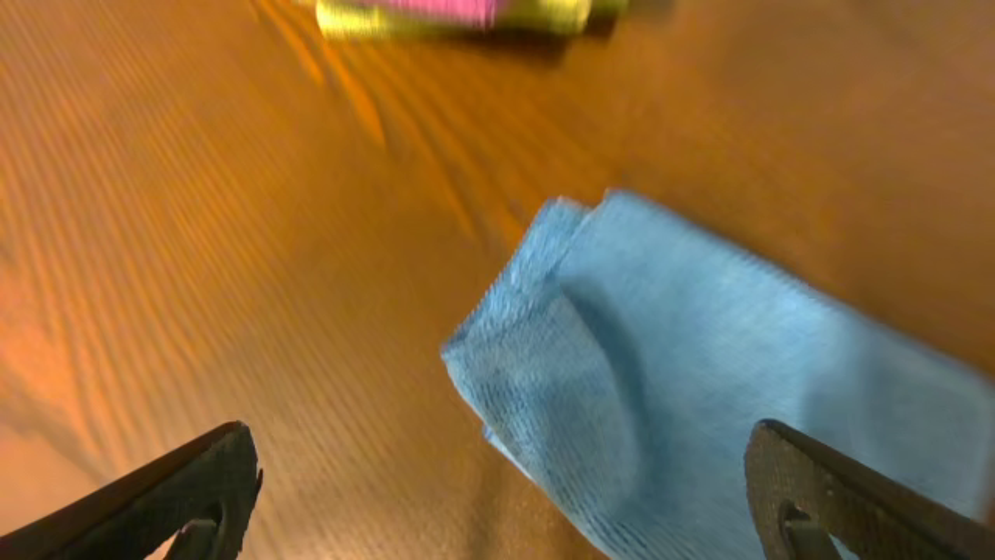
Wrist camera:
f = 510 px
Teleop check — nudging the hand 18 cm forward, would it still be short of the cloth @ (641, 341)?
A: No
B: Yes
A
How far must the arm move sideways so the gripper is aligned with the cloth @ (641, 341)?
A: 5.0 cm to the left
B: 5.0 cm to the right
B
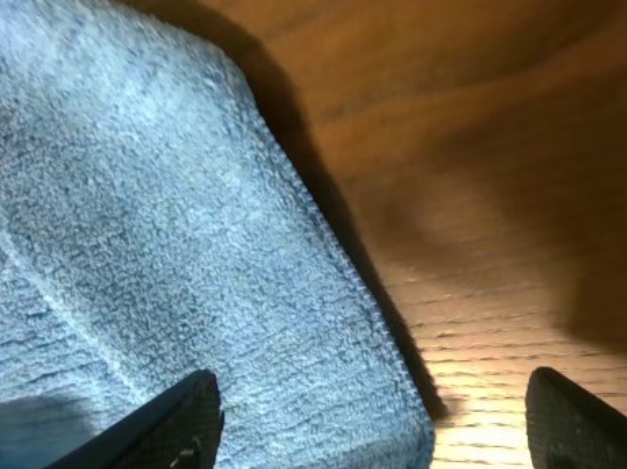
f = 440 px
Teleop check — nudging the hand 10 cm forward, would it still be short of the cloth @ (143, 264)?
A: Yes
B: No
B
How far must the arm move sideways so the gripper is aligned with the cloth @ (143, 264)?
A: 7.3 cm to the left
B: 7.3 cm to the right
A
